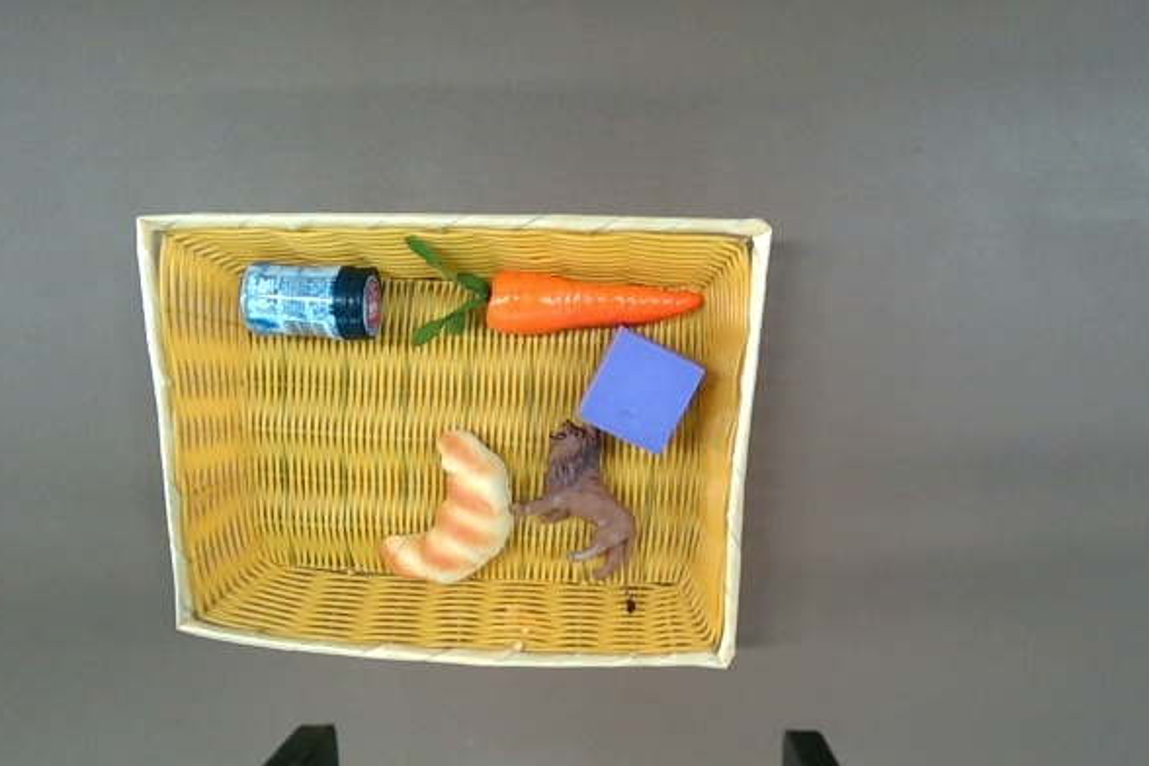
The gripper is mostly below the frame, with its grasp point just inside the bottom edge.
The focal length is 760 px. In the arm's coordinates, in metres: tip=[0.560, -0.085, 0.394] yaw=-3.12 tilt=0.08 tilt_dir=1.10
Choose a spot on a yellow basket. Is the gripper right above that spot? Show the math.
Yellow basket: at (739, 430)
Where the gripper would land: (618, 455)
Gap right in the image ≈ 0.078 m
Gap up in the image ≈ 0.024 m
Image right, in the arm's axes = (cos(yaw), sin(yaw)) = (cos(-3.12), sin(-3.12)) = (-1.000, -0.022)
Image up, in the arm's axes = (-sin(yaw), cos(yaw)) = (0.022, -1.000)
Move = gap right × image right + gap up × image up = 0.078 × (-1.000, -0.022) + 0.024 × (0.022, -1.000) = (-0.077, -0.026) m
Target = tip + move = (0.560, -0.085) + (-0.077, -0.026) = (0.483, -0.111) m
Length of the move = √((-0.077)² + (-0.026)²) = 0.081 m
Lined up (within 0.02 m)? 0.081 ≥ 0.02, so no
